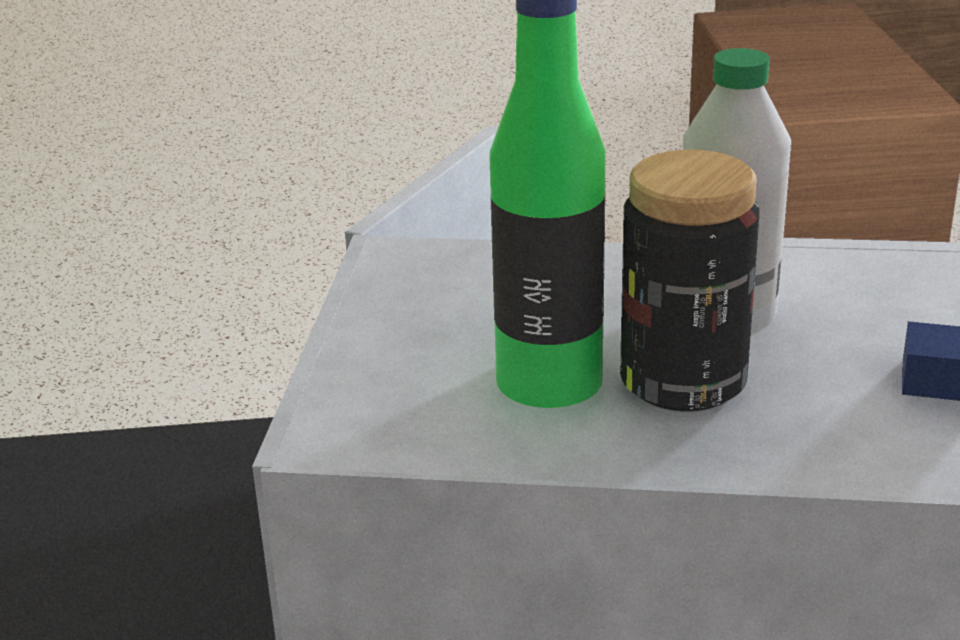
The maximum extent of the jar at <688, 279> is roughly 0.138 m.
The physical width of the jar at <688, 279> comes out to 0.069 m.
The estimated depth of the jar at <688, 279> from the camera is 0.732 m.
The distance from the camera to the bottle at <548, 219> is 0.729 m.
